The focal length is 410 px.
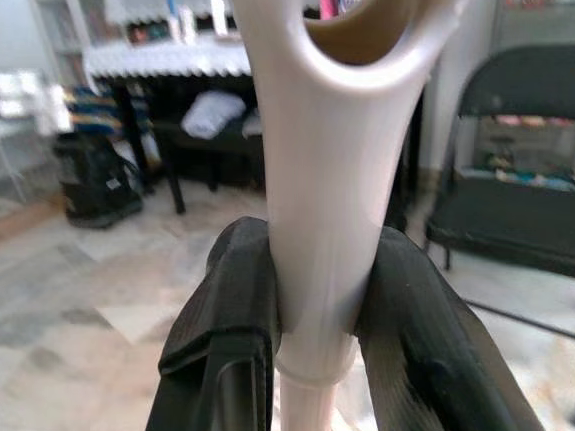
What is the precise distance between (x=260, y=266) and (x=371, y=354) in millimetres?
27

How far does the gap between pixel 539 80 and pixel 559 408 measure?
2.422 ft

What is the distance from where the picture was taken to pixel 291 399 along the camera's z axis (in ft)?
0.369

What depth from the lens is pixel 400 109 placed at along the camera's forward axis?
0.198 ft

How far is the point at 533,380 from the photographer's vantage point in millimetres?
946

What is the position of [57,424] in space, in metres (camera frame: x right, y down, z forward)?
(-0.533, 0.484, 0.926)

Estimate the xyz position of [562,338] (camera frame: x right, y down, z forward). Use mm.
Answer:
(709, 317, 1038)

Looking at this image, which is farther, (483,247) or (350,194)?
(483,247)

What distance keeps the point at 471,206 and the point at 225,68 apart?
36.14 inches

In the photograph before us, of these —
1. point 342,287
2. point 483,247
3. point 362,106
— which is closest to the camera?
point 362,106

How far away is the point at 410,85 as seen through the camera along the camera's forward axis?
60 mm

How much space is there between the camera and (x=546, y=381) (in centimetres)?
94.2

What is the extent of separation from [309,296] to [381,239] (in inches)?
0.78

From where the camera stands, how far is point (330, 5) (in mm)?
1191

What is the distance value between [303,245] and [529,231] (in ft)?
3.006

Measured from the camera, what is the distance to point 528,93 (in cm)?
92.6

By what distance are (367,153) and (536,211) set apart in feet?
3.257

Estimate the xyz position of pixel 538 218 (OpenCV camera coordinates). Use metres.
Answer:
(0.545, 0.006, 0.873)

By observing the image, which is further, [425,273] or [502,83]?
[502,83]

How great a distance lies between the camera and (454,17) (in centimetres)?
5.9

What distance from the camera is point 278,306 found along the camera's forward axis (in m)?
0.085

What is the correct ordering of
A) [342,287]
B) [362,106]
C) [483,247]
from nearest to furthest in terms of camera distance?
[362,106], [342,287], [483,247]

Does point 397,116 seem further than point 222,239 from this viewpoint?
No
